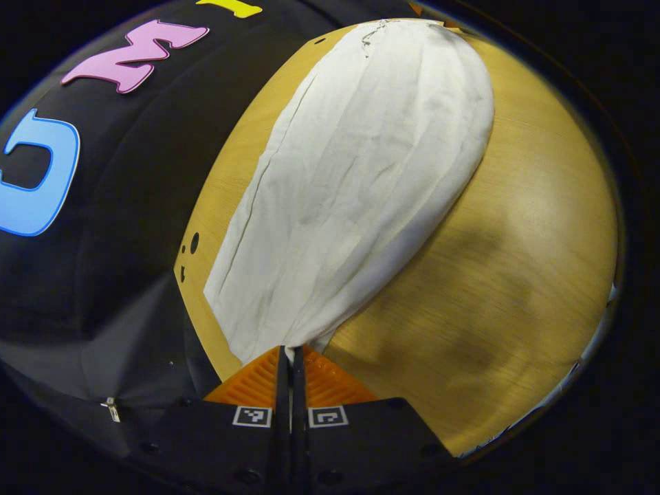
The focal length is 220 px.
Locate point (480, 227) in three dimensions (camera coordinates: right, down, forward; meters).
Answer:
(0.094, -0.014, 0.112)

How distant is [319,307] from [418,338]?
3.11 inches

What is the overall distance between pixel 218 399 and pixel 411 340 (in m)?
0.115

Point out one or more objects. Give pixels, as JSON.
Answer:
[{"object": "wooden table", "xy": [505, 275]}]

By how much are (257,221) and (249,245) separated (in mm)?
37

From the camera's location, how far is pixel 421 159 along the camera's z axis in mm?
136

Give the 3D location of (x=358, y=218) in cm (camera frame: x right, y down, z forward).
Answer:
(2.2, -2.5, 16.7)

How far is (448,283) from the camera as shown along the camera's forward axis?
4.69 inches

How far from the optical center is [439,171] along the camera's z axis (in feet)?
0.411

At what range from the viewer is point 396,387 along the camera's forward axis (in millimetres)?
116

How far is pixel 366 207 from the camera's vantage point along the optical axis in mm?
164

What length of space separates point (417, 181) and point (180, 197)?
0.562 m

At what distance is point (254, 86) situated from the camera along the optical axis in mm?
460

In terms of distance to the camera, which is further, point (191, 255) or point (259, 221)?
point (191, 255)

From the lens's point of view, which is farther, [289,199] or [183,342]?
[183,342]

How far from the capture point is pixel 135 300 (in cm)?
41.6

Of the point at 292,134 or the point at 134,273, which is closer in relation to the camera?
the point at 292,134

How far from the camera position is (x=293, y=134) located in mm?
261
